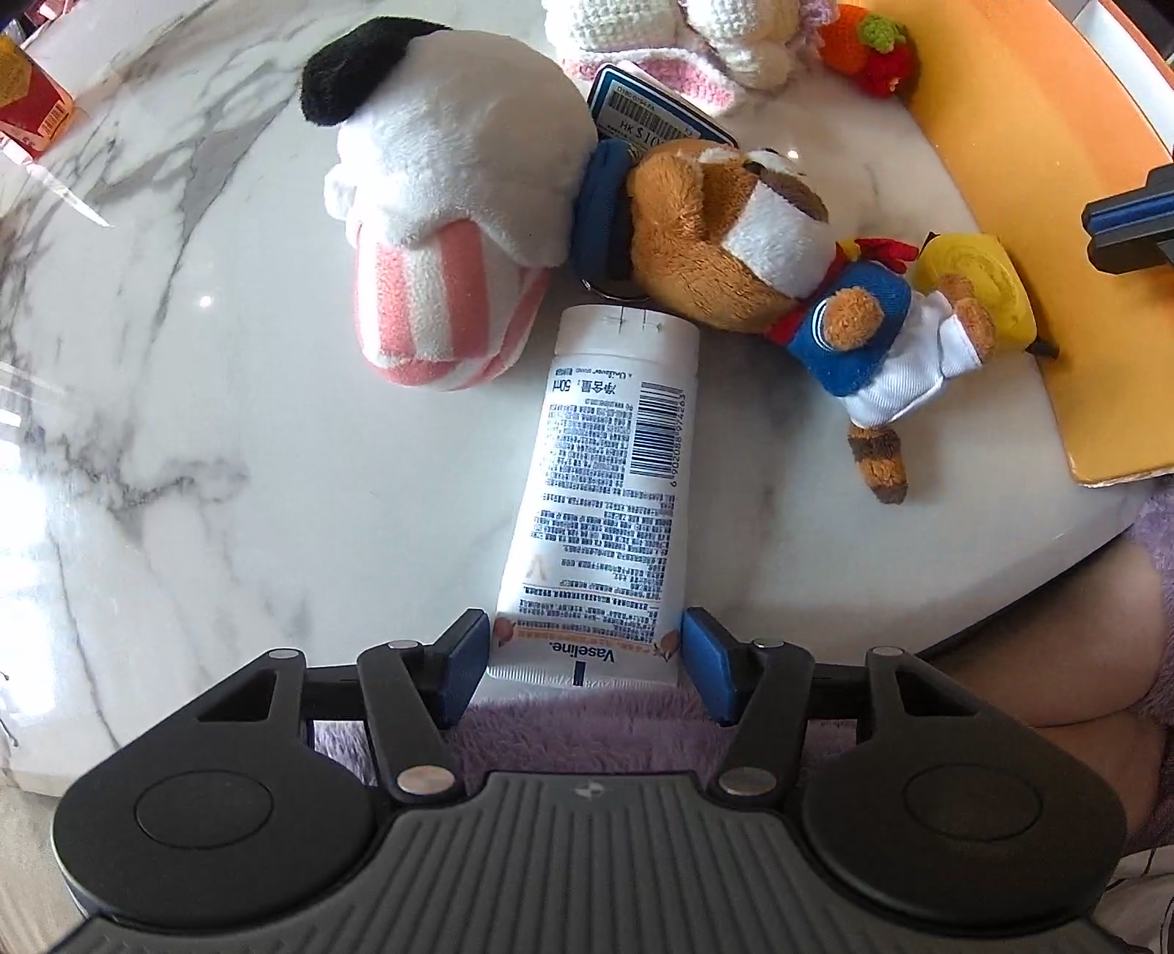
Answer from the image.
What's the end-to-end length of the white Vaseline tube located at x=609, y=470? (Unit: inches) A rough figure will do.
4
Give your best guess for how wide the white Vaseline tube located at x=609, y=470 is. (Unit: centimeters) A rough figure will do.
4
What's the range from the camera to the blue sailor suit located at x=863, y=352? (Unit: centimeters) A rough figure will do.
13
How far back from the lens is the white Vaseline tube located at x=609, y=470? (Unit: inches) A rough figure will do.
5
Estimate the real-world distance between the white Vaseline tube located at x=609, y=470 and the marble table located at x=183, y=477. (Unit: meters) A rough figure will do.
0.15
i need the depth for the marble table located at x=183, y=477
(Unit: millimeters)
160
